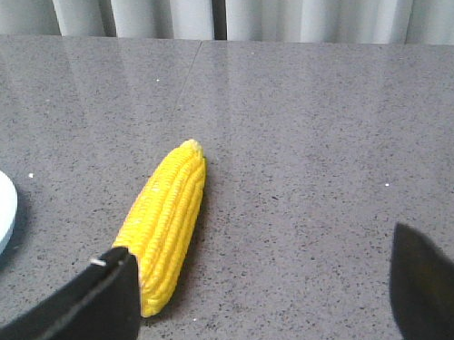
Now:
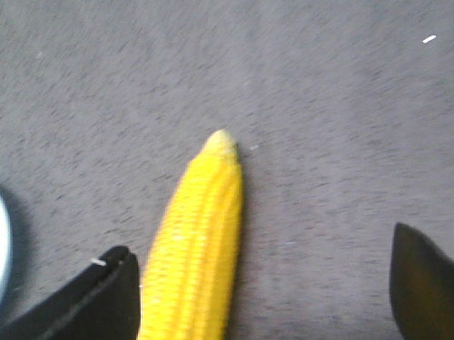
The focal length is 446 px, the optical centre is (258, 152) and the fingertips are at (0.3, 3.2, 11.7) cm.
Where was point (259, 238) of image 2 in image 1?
[217, 212]
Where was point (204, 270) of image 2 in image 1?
[174, 209]
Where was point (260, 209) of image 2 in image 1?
[219, 195]
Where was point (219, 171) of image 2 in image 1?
[190, 157]
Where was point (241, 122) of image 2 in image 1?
[209, 143]
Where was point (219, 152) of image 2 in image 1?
[191, 148]
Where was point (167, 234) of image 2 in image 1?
[147, 189]
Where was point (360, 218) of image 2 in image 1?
[296, 200]
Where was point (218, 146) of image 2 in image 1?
[190, 145]
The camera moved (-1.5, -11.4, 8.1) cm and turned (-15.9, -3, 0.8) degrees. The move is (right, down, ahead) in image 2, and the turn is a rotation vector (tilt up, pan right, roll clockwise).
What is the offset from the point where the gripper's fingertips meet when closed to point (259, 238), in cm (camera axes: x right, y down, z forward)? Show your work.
Same point in image 1: (217, 212)
Lens distortion: small
With the camera's turn undone = (217, 212) rotated by (15.9, 3, -0.8) degrees = (241, 88)
Disparity in y = 88 - 238 = -150 px
Pixels from centre = 88 - 152 = -64 px
Depth = (focal length * move down - pixels from centre * move ahead) / disparity = (446 * (-11.4) - (-64) * 8.1) / (-150) = (-5084.4 - (-518.4)) / (-150) = -4566 / (-150) = 30.4 cm
Right of the camera = (x - centre x) * depth / focal length = (259 - 258) * 30.4 / 446 = 0.1 cm
Down from the camera = (y - centre y) * depth / focal length = (238 - 152) * 30.4 / 446 = 5.9 cm
Offset = (right, down, depth) - fingertips = (0.1, 5.9, 30.4) - (0.3, 3.2, 11.7) = (-0.2, 2.7, 18.7) cm
Is that point where the fingertips would close? no
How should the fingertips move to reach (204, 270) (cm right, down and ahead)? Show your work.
Same point in image 1: (174, 209)
Lens distortion: small
With the camera's turn undone = (174, 209) rotated by (15.9, 3, -0.8) degrees = (198, 85)
Disparity in y = 85 - 270 = -185 px
Pixels from centre = 85 - 152 = -67 px
Depth = (focal length * move down - pixels from centre * move ahead) / disparity = (446 * (-11.4) - (-67) * 8.1) / (-185) = (-5084.4 - (-542.7)) / (-185) = -4541.7 / (-185) = 24.5 cm
Right of the camera = (x - centre x) * depth / focal length = (204 - 258) * 24.5 / 446 = -3.0 cm
Down from the camera = (y - centre y) * depth / focal length = (270 - 152) * 24.5 / 446 = 6.5 cm
Offset = (right, down, depth) - fingertips = (-3.0, 6.5, 24.5) - (0.3, 3.2, 11.7) = (-3.3, 3.3, 12.8) cm
Is that point where the fingertips would close? no
